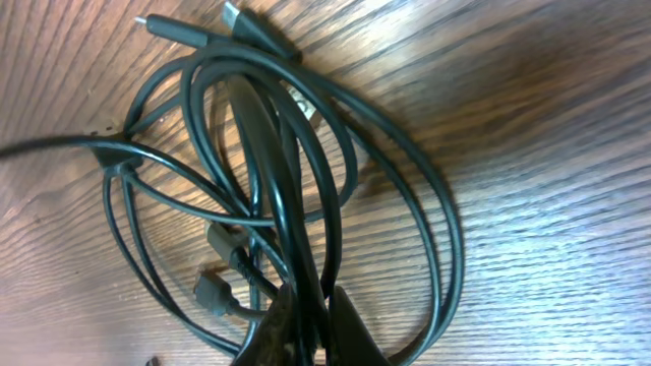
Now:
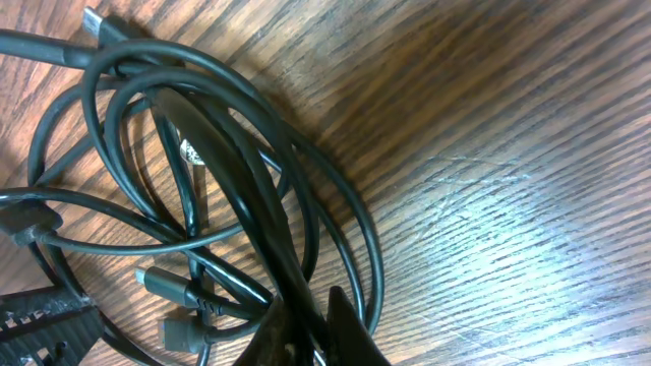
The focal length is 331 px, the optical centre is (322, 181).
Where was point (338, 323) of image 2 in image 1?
on the gripper
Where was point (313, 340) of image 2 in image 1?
on the gripper
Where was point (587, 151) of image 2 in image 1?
out of view
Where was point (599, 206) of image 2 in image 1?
out of view
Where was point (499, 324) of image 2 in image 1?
out of view
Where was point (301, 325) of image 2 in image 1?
on the gripper
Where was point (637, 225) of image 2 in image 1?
out of view
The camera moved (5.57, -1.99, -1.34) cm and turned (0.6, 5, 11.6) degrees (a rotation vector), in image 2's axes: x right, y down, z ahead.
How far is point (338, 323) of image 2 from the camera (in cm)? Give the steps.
Same point in image 1: it moves with the camera, so can't triangulate
Depth ~ 7.1 cm
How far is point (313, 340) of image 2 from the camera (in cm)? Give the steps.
Same point in image 1: it moves with the camera, so can't triangulate
Depth ~ 7.2 cm
